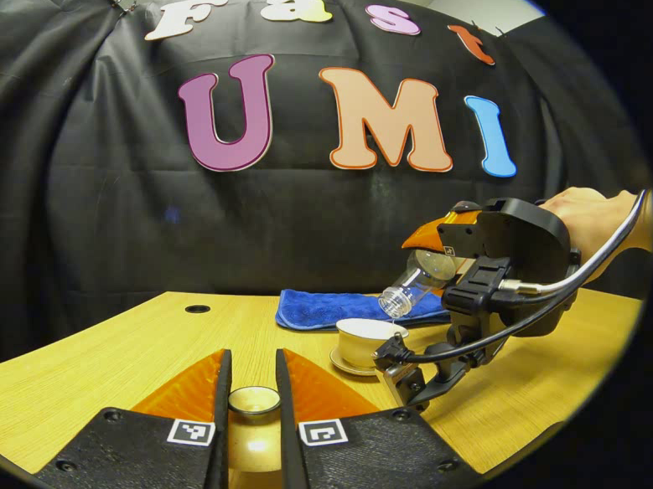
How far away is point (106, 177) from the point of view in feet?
1.540

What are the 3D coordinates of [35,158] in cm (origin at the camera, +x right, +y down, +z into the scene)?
(-62.2, -22.3, 29.3)

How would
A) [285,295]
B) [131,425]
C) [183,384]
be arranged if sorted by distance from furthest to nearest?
[285,295]
[183,384]
[131,425]

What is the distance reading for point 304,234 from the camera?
0.621 m

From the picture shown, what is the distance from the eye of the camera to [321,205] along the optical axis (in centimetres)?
61.3

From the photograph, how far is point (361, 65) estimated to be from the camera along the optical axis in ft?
1.911

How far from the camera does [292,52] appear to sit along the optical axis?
558 millimetres

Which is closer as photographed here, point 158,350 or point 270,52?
point 158,350

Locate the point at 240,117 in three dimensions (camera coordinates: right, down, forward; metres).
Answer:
(-0.181, -0.333, 0.527)

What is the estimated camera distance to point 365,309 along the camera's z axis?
436mm

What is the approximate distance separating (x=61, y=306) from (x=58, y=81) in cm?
69.2

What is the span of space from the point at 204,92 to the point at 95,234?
19.13 inches

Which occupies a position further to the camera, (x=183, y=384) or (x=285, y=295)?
(x=285, y=295)

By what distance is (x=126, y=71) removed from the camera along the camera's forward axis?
0.468 m

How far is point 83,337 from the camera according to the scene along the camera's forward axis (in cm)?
24.7

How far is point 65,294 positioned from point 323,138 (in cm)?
76.4

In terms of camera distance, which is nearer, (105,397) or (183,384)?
(183,384)

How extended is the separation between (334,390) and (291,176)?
0.554 m

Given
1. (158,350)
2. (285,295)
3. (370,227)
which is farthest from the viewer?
(370,227)

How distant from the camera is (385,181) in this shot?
619 mm

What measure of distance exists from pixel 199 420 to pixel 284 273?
22.15 inches

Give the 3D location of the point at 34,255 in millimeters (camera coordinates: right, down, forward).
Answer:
(-627, 38, 323)

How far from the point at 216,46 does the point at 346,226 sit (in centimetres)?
69.6
